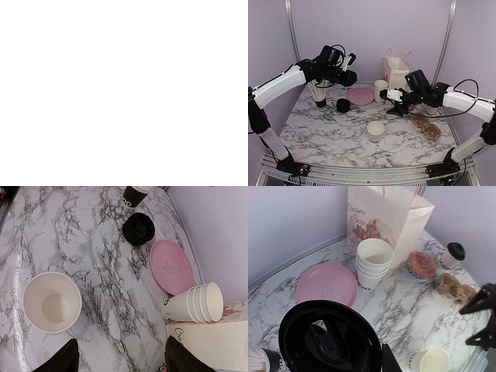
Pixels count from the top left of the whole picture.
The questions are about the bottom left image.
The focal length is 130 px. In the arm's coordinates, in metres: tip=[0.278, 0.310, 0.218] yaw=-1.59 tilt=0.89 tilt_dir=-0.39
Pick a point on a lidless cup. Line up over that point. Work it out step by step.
Lidless cup: at (52, 302)
Going straight down, the gripper lands at: (83, 332)
Gap right in the image ≈ -0.072 m
Gap up in the image ≈ 0.060 m
Image right, in the arm's axes = (cos(yaw), sin(yaw)) = (cos(-1.59), sin(-1.59)) = (-0.019, -1.000)
Image up, in the arm's axes = (-sin(yaw), cos(yaw)) = (1.000, -0.019)
Move = gap right × image right + gap up × image up = -0.072 × (-0.019, -1.000) + 0.060 × (1.000, -0.019) = (0.061, 0.071) m
New position = tip + move = (0.278, 0.310) + (0.061, 0.071) = (0.339, 0.381) m
Length of the move = √(0.061² + 0.071²) = 0.094 m
Lined up before the move (within 0.02 m)? 0.094 ≥ 0.02, so no
